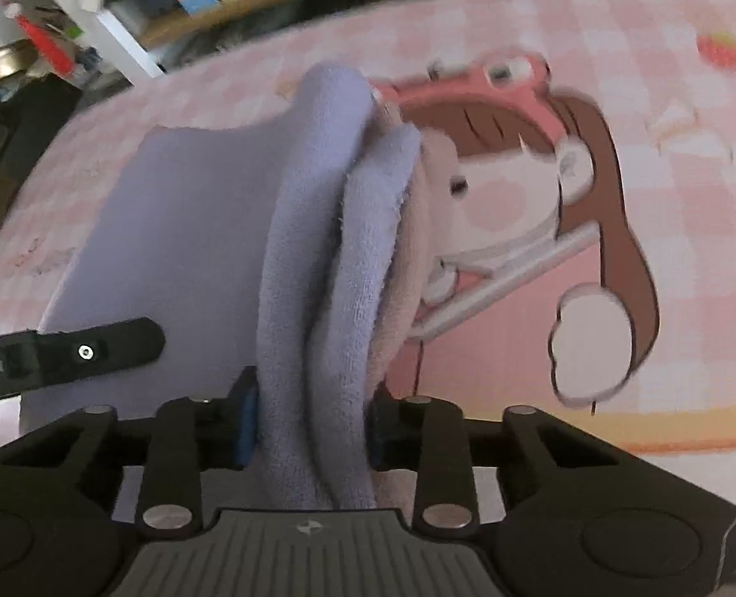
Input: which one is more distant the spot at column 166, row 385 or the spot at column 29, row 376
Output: spot at column 166, row 385
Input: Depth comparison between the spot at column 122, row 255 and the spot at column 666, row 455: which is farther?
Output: spot at column 122, row 255
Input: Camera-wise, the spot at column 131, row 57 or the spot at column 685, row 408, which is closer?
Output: spot at column 685, row 408
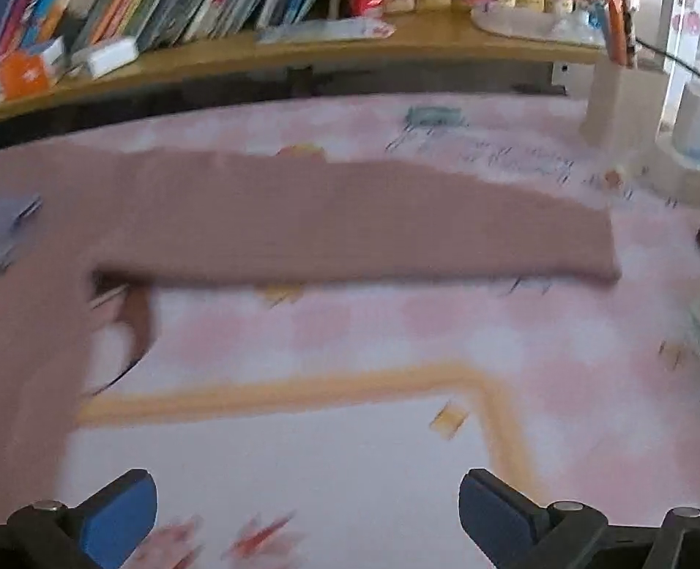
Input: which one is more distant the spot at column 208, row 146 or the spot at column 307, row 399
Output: spot at column 208, row 146
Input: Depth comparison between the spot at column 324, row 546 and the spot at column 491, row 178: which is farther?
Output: spot at column 491, row 178
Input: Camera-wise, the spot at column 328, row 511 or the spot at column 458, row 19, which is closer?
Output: spot at column 328, row 511
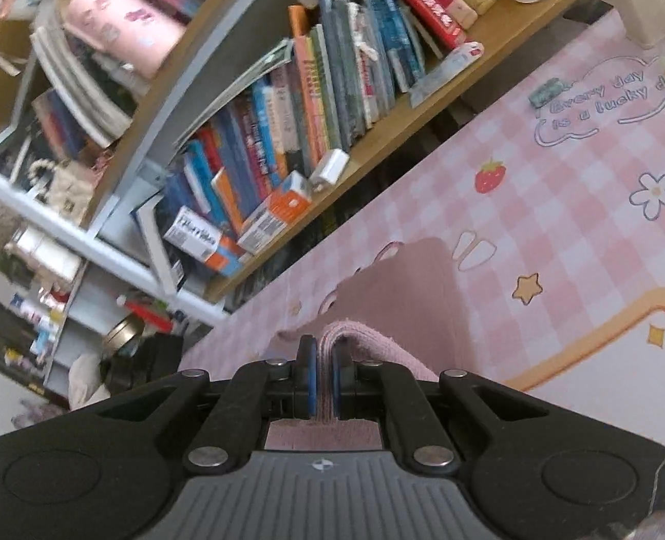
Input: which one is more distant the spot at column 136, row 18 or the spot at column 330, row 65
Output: spot at column 330, row 65
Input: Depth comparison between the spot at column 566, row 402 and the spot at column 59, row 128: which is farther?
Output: spot at column 59, row 128
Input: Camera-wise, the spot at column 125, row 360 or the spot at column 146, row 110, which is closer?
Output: spot at column 146, row 110
